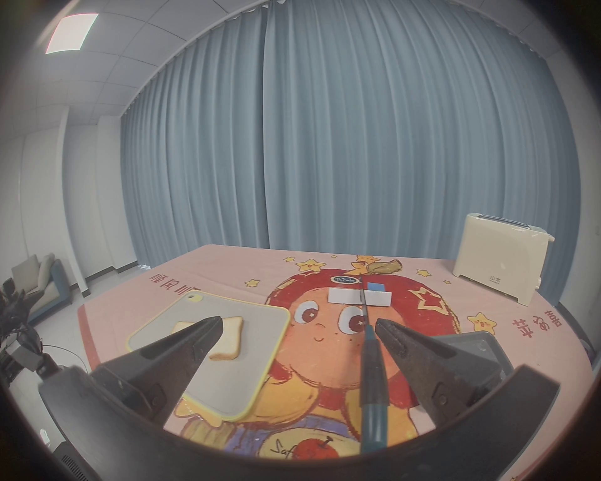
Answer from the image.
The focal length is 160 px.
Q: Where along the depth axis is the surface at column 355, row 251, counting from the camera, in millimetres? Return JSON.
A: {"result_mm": 997}
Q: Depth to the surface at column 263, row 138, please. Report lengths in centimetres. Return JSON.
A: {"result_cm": 91.9}
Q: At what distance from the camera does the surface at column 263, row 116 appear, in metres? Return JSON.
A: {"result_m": 0.872}
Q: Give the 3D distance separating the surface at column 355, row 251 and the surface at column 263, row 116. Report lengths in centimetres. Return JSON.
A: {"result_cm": 105.4}
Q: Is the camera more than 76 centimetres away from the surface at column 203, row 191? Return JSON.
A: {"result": true}
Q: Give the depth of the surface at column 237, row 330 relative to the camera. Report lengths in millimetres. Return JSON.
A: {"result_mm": 222}
